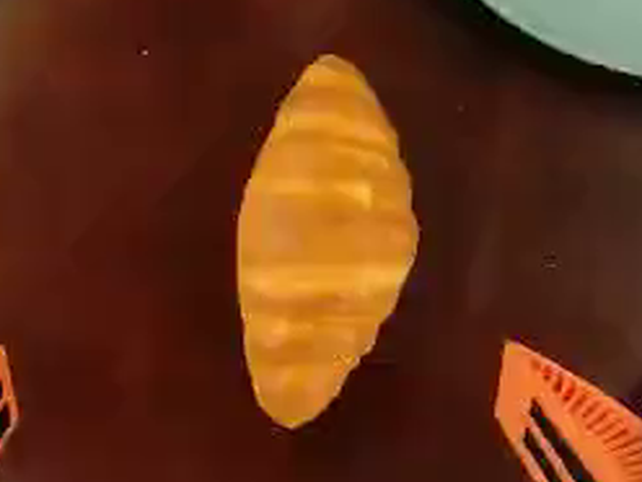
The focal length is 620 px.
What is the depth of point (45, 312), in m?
0.256
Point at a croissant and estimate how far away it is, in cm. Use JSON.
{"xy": [324, 224], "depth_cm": 21.2}
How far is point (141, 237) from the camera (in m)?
0.258
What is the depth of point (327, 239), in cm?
21.1
